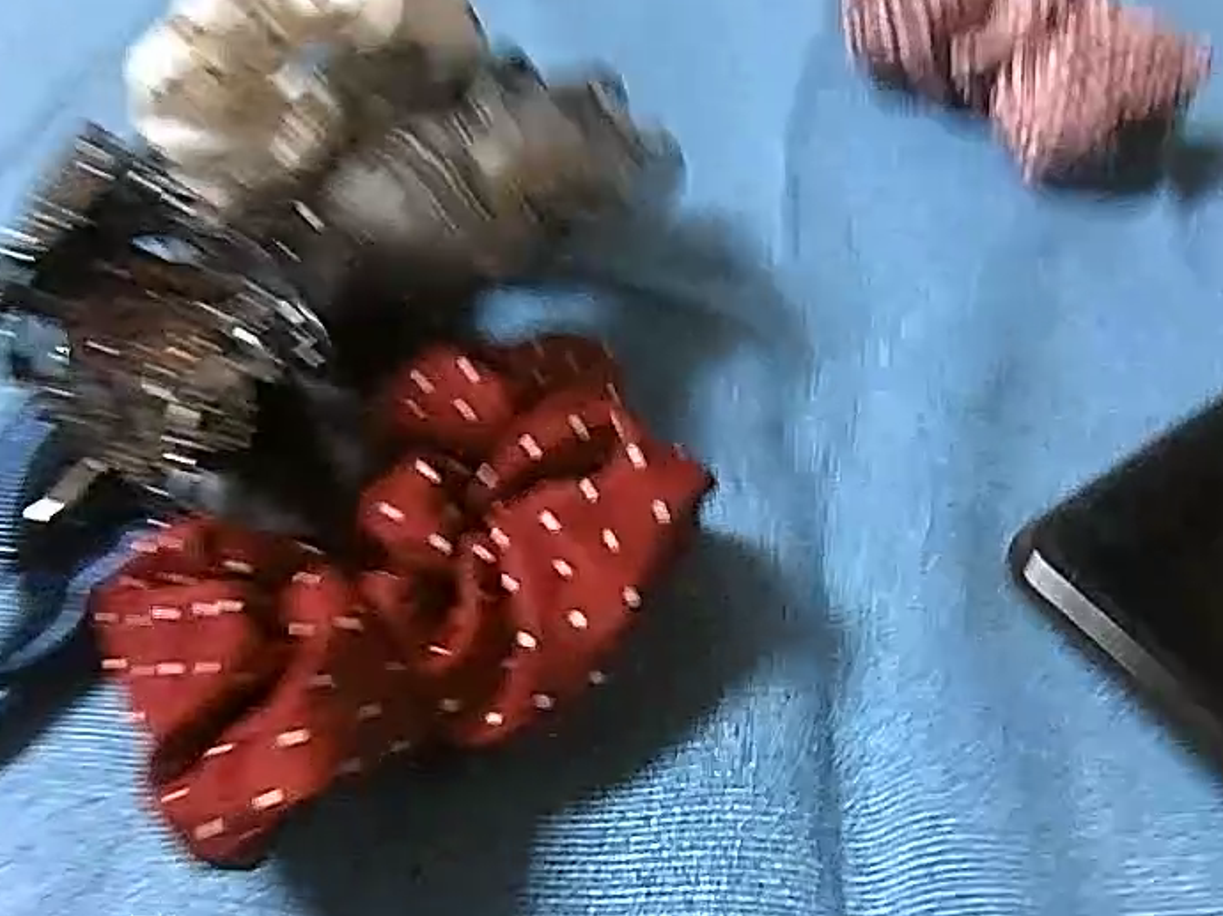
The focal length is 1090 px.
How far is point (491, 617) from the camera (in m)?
0.141
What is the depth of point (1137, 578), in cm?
15.7
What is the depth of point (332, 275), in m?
0.162
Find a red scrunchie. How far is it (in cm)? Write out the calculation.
Pixel: (518, 525)
Edge pixels: (149, 759), (644, 430)
Size in the image = √((644 − 149)² + (759 − 430)²) = 594 px
Actual size ≈ 8.1 cm
Depth = focal length × actual size ÷ size in the image = 1090 × 8.1 ÷ 594 = 14.9 cm
